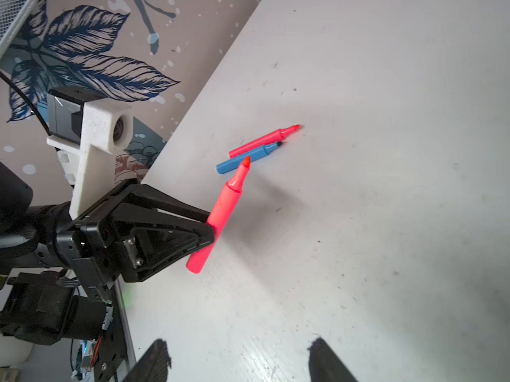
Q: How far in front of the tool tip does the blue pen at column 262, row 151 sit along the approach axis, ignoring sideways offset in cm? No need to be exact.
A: 28 cm
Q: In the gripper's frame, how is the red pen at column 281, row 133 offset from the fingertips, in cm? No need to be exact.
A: right 6 cm; up 3 cm; forward 28 cm
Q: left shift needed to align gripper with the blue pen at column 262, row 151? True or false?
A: false
